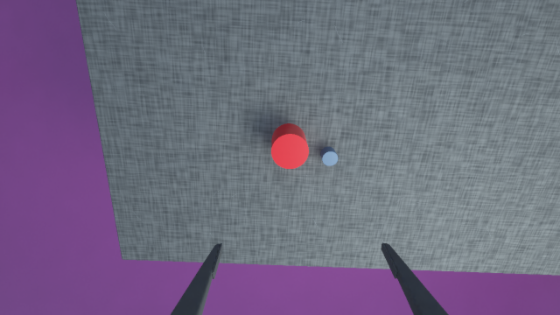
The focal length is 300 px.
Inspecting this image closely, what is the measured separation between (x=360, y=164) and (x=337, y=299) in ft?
4.23

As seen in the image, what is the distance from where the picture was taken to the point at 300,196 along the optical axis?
49.5cm

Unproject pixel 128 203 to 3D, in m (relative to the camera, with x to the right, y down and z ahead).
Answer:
(-0.250, 0.076, 0.497)

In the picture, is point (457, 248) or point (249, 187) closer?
point (249, 187)

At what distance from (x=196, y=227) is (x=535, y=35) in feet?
1.88

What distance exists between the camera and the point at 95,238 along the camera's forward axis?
1.38 metres

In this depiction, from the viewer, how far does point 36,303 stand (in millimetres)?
1525

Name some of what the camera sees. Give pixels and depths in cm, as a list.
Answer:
- cylinder (289, 146): 40.7 cm

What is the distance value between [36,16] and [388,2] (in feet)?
3.95

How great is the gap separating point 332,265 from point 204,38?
17.06 inches

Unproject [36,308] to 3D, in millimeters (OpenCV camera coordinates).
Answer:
(-1244, 770, 1538)

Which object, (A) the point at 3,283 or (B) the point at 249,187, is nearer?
(B) the point at 249,187

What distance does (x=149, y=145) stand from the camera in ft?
1.51

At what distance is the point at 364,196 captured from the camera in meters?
0.50

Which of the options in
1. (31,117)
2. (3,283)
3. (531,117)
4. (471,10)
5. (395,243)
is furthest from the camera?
(3,283)

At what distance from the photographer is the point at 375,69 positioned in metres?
0.42

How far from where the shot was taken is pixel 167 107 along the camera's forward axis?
0.44m

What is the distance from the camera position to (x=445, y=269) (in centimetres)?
55.5
